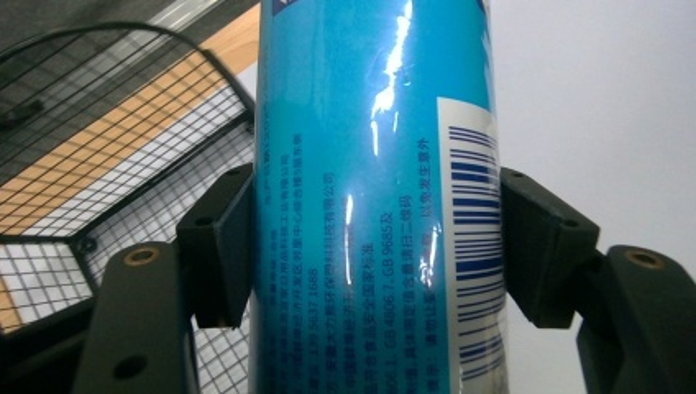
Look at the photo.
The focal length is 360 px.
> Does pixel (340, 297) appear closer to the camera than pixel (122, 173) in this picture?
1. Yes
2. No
1. Yes
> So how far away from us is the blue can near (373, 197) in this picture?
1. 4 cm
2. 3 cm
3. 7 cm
3. 7 cm
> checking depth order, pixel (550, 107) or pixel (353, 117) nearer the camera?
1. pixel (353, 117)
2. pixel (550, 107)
1. pixel (353, 117)
